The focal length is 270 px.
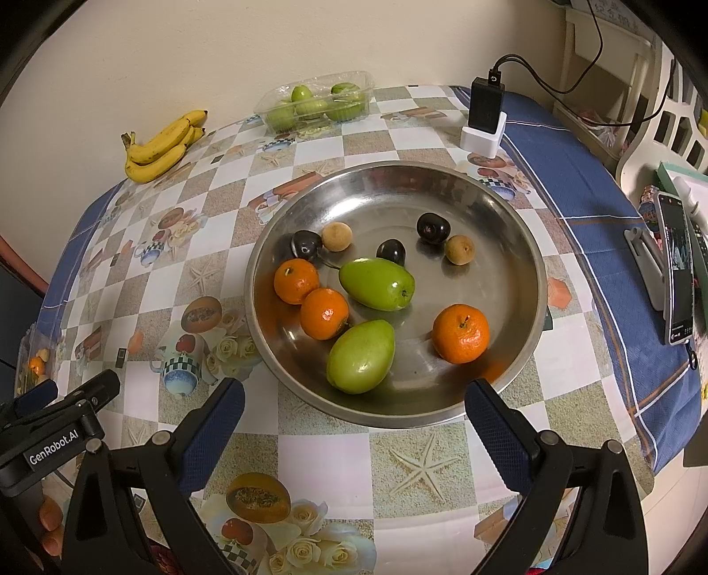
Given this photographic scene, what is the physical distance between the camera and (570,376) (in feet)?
0.519

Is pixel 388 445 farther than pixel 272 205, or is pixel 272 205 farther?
pixel 272 205

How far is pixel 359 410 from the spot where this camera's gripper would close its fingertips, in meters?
0.035

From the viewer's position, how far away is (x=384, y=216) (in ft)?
0.819

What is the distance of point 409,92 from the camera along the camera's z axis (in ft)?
1.263

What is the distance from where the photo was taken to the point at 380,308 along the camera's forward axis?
0.618ft

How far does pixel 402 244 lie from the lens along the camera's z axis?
8.38 inches

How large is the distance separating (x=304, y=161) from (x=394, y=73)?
307 mm

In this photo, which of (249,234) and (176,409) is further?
(249,234)

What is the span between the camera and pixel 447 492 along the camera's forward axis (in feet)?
0.453

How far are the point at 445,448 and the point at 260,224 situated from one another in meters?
0.273

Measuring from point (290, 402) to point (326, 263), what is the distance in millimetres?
121

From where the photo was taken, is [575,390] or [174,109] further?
[174,109]

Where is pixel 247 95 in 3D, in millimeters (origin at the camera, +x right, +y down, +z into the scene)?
(-215, -427, 402)

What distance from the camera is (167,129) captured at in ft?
1.249

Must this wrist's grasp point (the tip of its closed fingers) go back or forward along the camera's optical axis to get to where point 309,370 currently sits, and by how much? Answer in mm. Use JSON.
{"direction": "forward", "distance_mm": 55}

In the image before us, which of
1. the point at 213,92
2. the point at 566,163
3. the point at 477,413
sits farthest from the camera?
the point at 213,92

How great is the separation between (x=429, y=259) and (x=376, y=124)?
0.849ft

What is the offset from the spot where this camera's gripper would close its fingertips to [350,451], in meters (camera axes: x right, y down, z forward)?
(-0.003, 0.064, 0.036)

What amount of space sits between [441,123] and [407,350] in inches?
13.59

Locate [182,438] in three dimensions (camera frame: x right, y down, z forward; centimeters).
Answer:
(-5.2, 4.1, 6.3)

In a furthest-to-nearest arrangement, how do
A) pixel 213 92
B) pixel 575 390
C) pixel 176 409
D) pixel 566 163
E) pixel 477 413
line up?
pixel 213 92 → pixel 566 163 → pixel 176 409 → pixel 575 390 → pixel 477 413

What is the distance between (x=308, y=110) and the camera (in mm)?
325

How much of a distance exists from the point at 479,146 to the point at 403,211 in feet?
0.516

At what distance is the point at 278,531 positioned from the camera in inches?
5.31

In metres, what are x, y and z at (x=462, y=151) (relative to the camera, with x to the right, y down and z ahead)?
(0.141, -0.196, 0.289)

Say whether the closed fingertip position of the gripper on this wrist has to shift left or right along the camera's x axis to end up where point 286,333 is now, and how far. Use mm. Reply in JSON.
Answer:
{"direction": "left", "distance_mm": 52}
